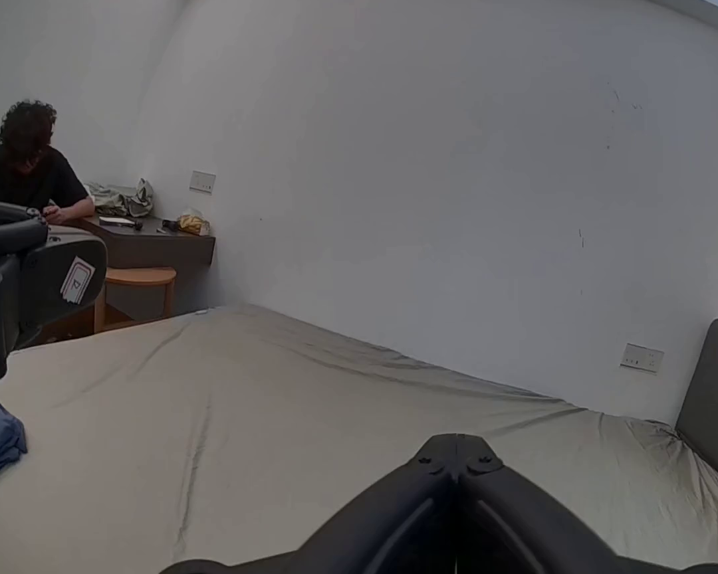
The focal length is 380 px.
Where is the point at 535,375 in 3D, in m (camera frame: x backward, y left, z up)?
(-1.329, -0.674, -0.356)

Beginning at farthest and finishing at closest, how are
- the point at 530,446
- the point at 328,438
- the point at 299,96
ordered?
the point at 299,96, the point at 530,446, the point at 328,438

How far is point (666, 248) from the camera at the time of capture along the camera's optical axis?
109.7cm

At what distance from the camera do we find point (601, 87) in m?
1.141

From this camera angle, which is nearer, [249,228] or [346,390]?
[346,390]

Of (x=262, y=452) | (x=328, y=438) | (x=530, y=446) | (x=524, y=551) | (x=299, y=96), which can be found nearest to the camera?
(x=524, y=551)

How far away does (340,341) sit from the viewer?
153.7 centimetres

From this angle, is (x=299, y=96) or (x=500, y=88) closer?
(x=500, y=88)

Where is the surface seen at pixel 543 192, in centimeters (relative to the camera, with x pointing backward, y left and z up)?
(-127.0, -68.3, 36.2)

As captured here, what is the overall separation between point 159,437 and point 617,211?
1.583 m

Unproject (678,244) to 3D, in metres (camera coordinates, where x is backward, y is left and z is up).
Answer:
(-1.075, -1.210, 0.165)

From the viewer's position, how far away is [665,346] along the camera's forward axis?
44.04 inches

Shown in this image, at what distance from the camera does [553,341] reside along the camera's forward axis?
4.247ft

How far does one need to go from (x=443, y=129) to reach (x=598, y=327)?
3.285 feet

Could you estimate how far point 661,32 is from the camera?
0.997 m

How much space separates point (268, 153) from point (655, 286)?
5.814 feet

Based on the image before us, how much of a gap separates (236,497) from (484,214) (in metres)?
1.226

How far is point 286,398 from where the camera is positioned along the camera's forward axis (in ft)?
3.240

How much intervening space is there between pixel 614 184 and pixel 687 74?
662 mm

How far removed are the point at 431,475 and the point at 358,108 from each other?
1.649 meters

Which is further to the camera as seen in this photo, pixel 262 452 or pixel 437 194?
pixel 437 194

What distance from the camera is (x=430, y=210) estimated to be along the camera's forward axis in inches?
56.53

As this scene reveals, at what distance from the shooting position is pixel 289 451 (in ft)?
2.506
